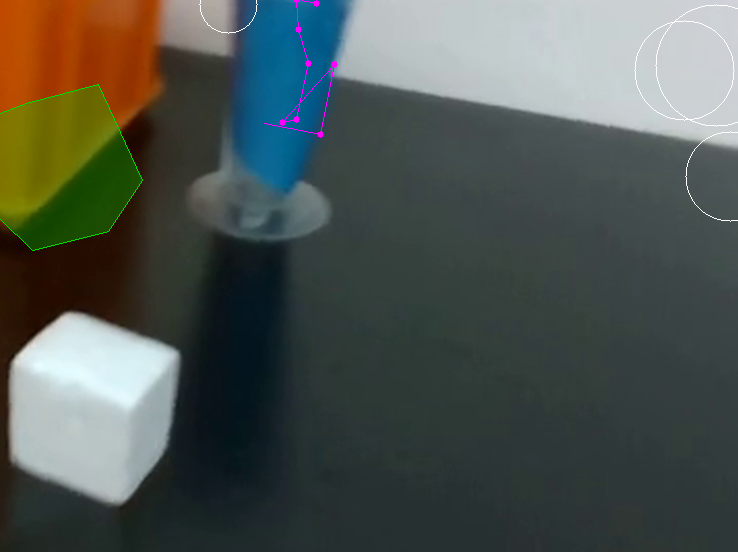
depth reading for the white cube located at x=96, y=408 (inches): 12.0
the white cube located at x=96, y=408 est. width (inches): 1.8
